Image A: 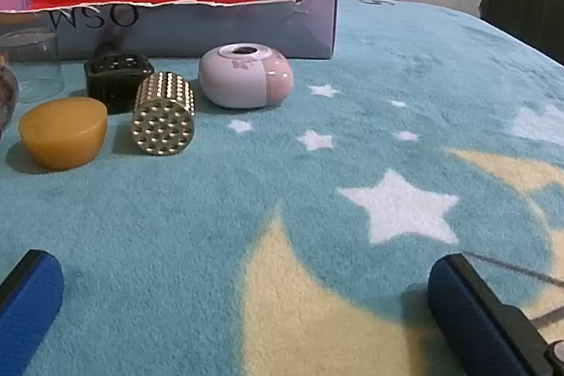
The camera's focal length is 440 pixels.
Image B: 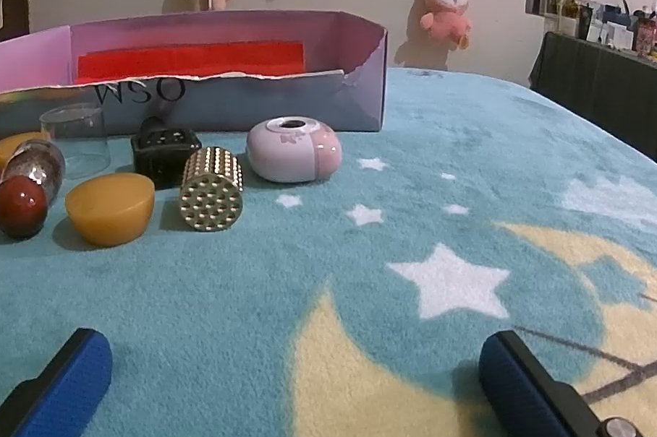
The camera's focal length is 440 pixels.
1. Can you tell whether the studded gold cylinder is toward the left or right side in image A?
left
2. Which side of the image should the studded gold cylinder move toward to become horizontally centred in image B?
right
